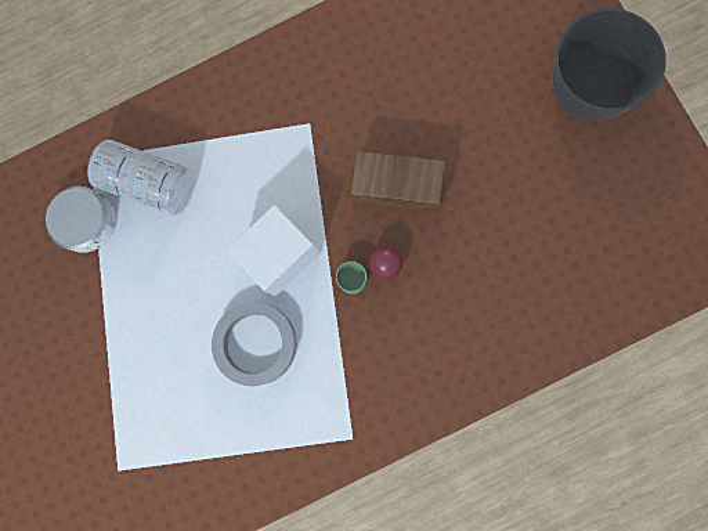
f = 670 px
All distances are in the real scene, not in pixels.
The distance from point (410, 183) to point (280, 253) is 7in.
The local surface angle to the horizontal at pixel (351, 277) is 0°.
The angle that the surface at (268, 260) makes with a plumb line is 90°.
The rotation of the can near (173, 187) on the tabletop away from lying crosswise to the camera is 21°.
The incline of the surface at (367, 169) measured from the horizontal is 0°.
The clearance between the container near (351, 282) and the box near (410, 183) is 3in.
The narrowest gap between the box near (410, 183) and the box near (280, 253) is 3in.
